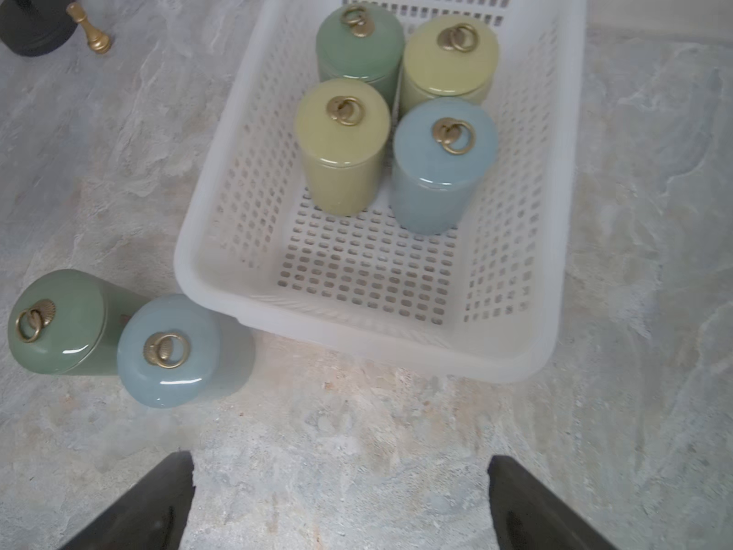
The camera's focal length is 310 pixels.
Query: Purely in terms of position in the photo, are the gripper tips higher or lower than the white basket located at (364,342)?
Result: lower
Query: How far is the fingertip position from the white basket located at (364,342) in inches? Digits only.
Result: 4.4
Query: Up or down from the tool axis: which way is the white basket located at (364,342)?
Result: down
